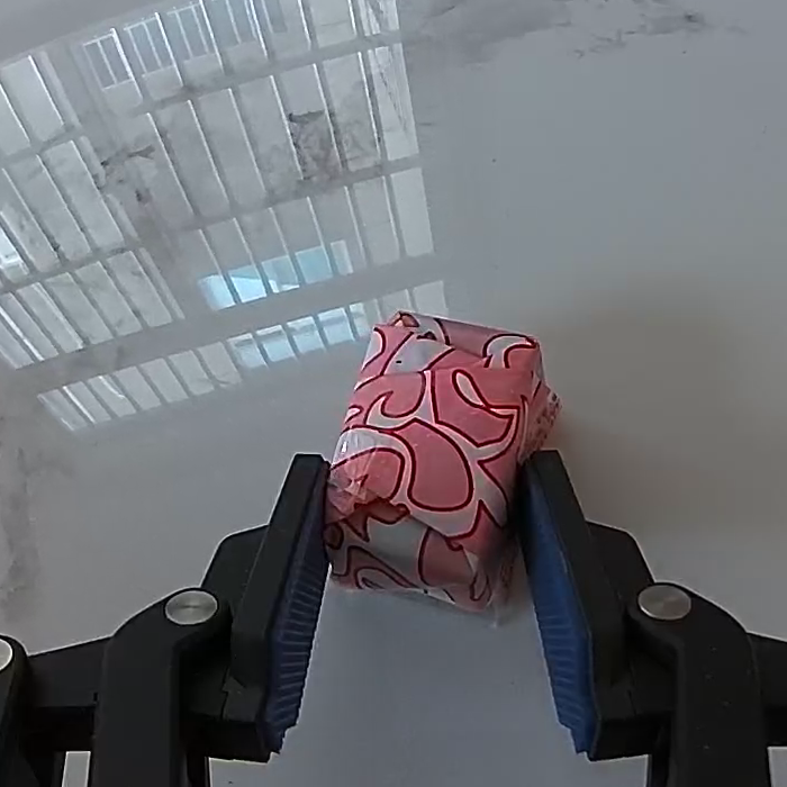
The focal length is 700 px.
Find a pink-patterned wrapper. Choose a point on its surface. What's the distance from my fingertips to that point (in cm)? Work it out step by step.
Where the fingertips would meet: pixel (432, 490), depth ≈ 12.9 cm
Pink-patterned wrapper: pixel (451, 405), depth ≈ 11.4 cm
Forward = object depth - fingertip depth = 11.4 - 12.9 = -1.5 cm
Right of the fingertips ≈ 0.3 cm
Down from the fingertips ≈ -1.9 cm
Total distance = √(forward² + right² + down²) = √((-1.5)² + 0.3² + (-1.9)²) = 2.4 cm
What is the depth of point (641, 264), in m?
0.163
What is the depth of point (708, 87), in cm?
20.8
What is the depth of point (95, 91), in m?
0.256
